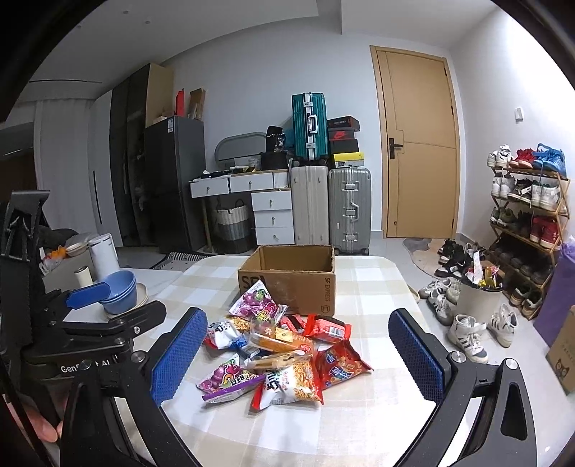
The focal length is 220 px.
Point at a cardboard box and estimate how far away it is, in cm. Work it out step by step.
Location: (298, 274)
Edge pixels: (238, 280), (335, 280)
Apparent size = 335 - 238 = 97 px
Actual size: about 22.1 cm
Distance = focal length * actual size / apparent size = 220 * 22.1 / 97 = 50.1 cm
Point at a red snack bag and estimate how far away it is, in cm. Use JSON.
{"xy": [324, 328], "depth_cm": 40.7}
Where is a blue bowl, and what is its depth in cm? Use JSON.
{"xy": [120, 281], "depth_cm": 65.0}
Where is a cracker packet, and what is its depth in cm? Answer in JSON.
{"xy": [294, 383], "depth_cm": 27.7}
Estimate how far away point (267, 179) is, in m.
2.04
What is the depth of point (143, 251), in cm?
259.3
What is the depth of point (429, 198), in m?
2.47
